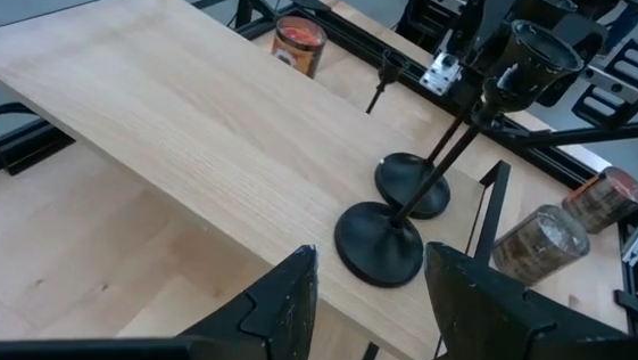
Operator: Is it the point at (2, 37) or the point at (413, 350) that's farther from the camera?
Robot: the point at (2, 37)
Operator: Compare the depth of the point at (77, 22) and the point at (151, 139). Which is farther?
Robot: the point at (77, 22)
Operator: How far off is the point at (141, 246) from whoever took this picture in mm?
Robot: 368 mm
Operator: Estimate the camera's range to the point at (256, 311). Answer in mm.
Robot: 66 mm
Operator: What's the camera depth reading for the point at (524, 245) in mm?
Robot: 450 mm
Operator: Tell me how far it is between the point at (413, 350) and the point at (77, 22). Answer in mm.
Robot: 374 mm
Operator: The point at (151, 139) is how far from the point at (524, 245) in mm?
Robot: 435 mm
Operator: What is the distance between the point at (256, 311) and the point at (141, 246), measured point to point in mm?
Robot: 347 mm
